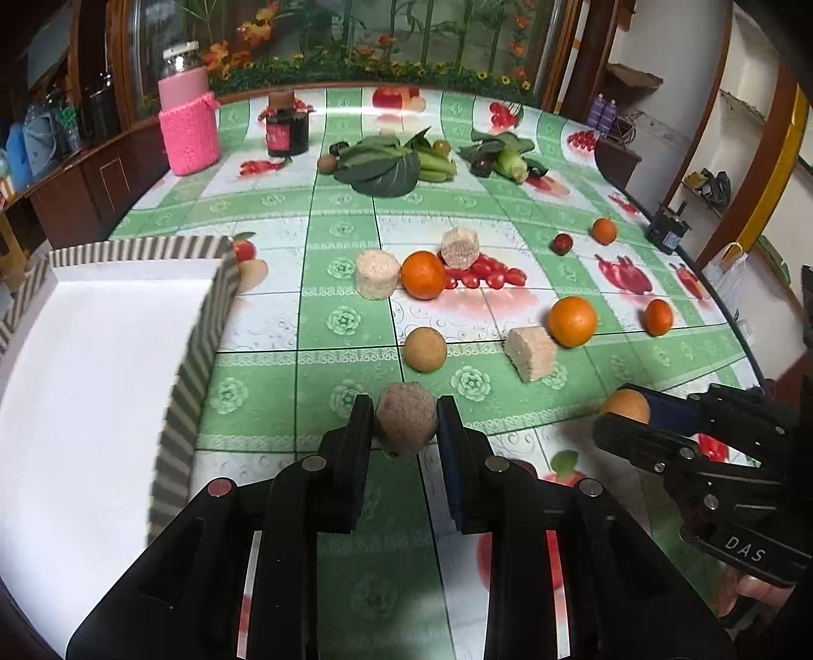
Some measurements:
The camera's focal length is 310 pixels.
[request] To push the pink-sleeved jar at pixel x=188, y=130 off the farther of the photo's left and right edges, which side of it do I poke, left or right?
[reply] left
[request] If the dark jar at pixel x=287, y=131 and the tan round fruit at pixel x=425, y=349 were swept rightward together in the camera's view, which of the tan round fruit at pixel x=425, y=349 or the dark jar at pixel x=287, y=131 would be at the back, liable to be bumped from behind?
[reply] the dark jar
[request] Going by the picture, should the pink-sleeved jar at pixel x=188, y=130 be shifted right or left to make it less off-centre?
[reply] right
[request] If the image were flipped top-to-bottom, would the tan round fruit at pixel x=425, y=349 lie to the left or right of the small dark red fruit at pixel x=560, y=243?
[reply] left
[request] Turn the image a quarter turn counterclockwise. Which of the pink-sleeved jar at pixel x=188, y=130 or the small dark red fruit at pixel x=560, y=243 would then be further left?
[reply] the pink-sleeved jar
[request] Should a rope on the small dark red fruit at pixel x=560, y=243 be pulled leftwards to centre it in the frame?
[reply] yes
